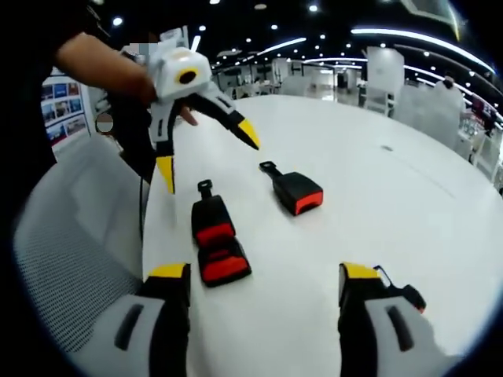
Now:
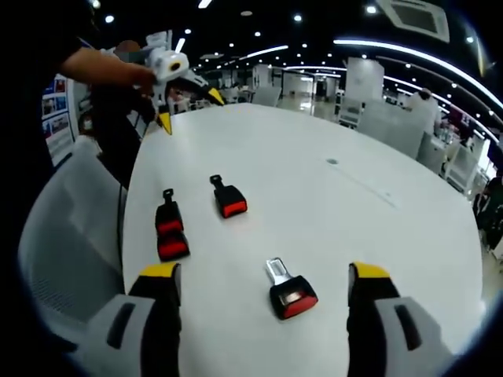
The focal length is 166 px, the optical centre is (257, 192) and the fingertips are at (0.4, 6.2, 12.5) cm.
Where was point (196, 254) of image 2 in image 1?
[262, 270]
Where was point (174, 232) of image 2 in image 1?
[224, 242]
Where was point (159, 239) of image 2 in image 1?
[202, 251]
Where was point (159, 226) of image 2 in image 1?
[199, 232]
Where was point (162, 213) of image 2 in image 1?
[200, 212]
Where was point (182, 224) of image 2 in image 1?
[233, 226]
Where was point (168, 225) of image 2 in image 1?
[213, 229]
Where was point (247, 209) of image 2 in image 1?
[321, 202]
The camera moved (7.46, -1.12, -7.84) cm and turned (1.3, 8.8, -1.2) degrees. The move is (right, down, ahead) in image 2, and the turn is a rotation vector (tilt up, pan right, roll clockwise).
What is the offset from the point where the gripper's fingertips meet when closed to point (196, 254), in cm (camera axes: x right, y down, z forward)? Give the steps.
In image 1: (262, 270)
Lens distortion: too large to triangulate
Estimated depth ≈ 23.6 cm
Right of the camera ≈ -9.5 cm
Down from the camera ≈ 9.8 cm
Offset = (right, down, depth) − fingertips = (-9.5, 9.8, 23.6) − (0.4, 6.2, 12.5) = (-9.9, 3.6, 11.1) cm
Would the fingertips close on that exact spot? no
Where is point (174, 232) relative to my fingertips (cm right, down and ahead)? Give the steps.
In image 1: (224, 242)
Lens distortion: too large to triangulate
Estimated depth ≈ 24.2 cm
Right of the camera ≈ -13.6 cm
Down from the camera ≈ 6.7 cm
Offset = (right, down, depth) − fingertips = (-13.6, 6.7, 24.2) − (0.4, 6.2, 12.5) = (-14.0, 0.5, 11.7) cm
Would the fingertips close on that exact spot? no
